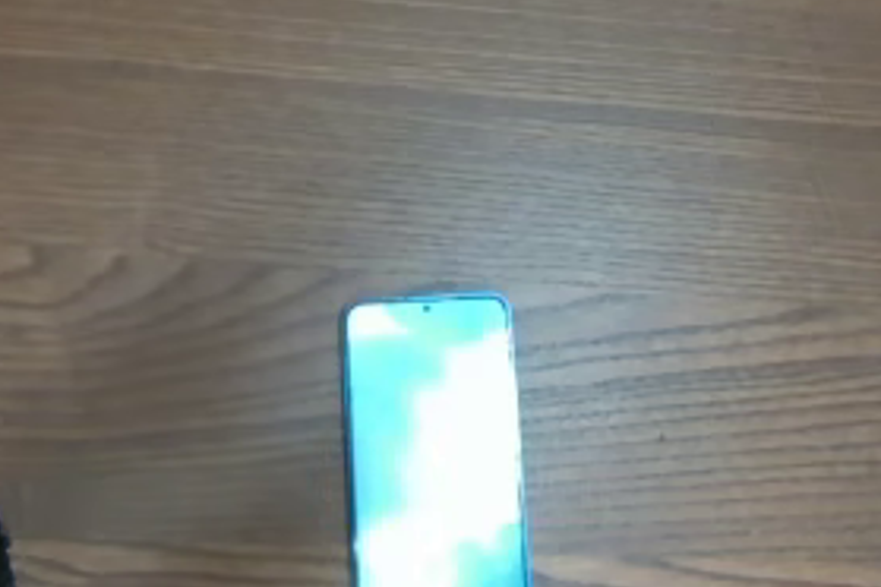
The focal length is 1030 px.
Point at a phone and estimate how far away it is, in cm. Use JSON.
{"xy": [427, 345], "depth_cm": 46.4}
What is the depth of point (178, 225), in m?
0.466
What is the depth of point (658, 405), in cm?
48.4
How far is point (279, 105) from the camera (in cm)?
48.6
